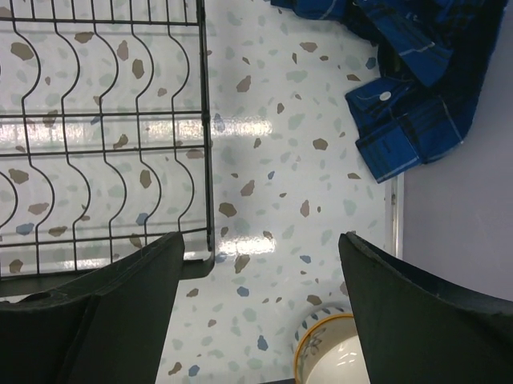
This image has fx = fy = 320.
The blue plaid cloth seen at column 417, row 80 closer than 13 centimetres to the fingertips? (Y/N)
N.
